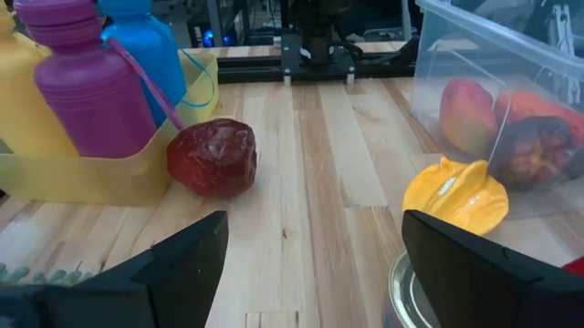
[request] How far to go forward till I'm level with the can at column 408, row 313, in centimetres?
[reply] 3.4 cm
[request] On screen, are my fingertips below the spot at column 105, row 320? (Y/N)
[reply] N
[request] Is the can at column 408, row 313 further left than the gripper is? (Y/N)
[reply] N
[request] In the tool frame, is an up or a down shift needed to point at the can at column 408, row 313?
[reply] down
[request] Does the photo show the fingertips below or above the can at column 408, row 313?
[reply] above
